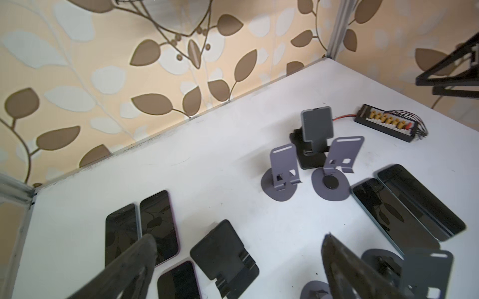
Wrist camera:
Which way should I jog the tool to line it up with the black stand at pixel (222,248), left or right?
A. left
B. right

A. left

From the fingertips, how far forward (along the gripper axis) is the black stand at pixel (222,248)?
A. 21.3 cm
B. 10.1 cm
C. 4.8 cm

B. 10.1 cm

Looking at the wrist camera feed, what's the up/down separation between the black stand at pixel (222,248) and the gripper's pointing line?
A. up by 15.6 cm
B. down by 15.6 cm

B. down by 15.6 cm

